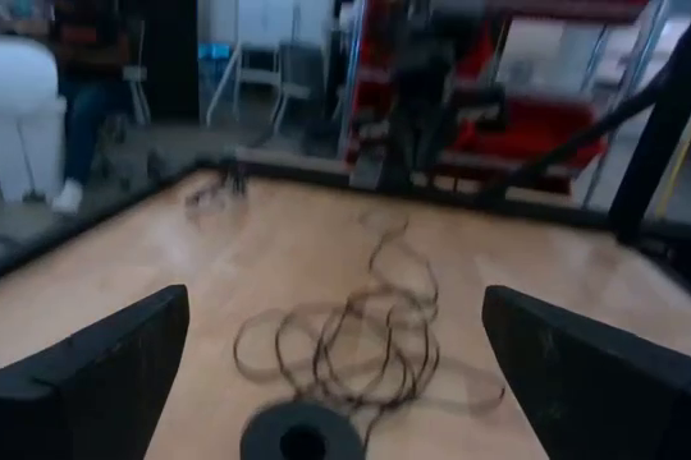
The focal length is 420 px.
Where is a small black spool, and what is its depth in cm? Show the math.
Location: (296, 429)
Edge pixels: (245, 430), (355, 430)
Size in pixels = 355 - 245 = 110 px
Actual size ~ 6.2 cm
Distance = focal length * actual size / size in pixels = 420 * 6.2 / 110 = 23.7 cm
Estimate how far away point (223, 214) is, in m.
0.604
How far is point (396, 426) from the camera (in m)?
0.282
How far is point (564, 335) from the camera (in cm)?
7.9
